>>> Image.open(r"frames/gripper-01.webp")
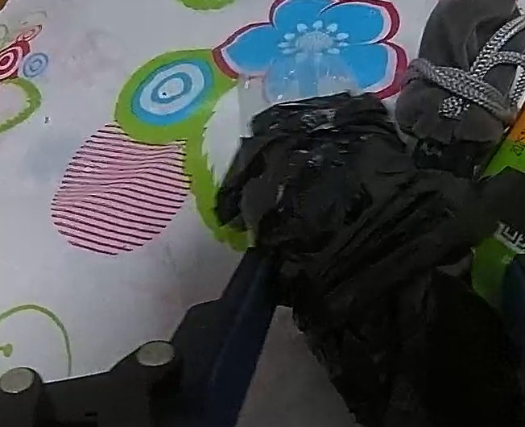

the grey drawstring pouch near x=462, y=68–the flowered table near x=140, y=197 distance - 12.1cm.
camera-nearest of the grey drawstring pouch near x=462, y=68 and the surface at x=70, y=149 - The grey drawstring pouch near x=462, y=68.
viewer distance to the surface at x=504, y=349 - 9.9cm.
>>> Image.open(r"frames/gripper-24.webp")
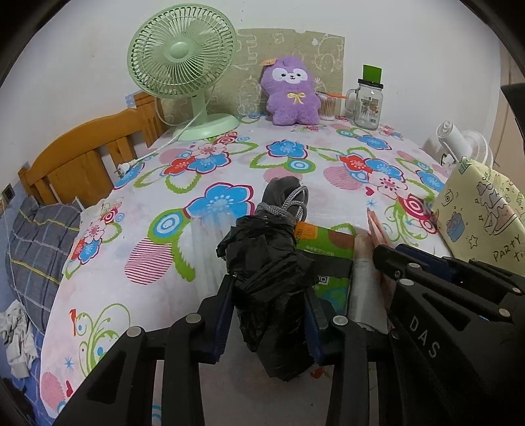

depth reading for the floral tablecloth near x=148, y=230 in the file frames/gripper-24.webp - 21.0cm.
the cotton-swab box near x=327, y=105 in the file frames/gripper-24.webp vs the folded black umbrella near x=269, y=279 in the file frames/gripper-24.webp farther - The cotton-swab box.
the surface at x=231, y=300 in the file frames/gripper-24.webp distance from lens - 10.0cm.
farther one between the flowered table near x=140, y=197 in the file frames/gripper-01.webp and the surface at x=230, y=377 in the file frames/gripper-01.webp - The flowered table near x=140, y=197 in the file frames/gripper-01.webp.
